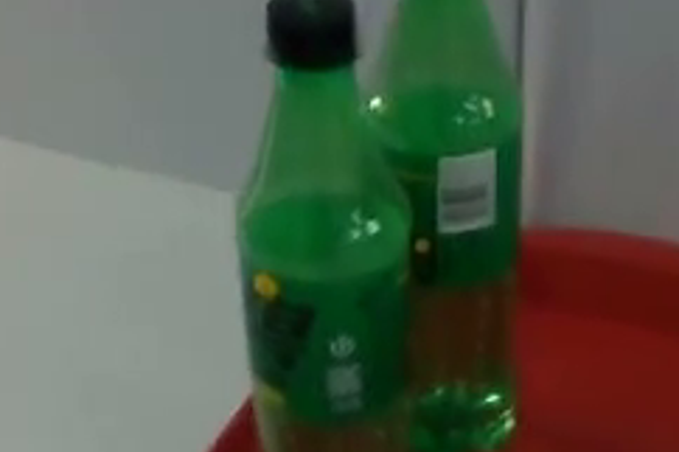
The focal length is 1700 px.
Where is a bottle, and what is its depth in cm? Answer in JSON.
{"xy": [321, 211], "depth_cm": 57.1}
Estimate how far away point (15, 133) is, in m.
0.999
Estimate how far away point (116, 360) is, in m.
0.818
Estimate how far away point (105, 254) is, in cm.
89.9
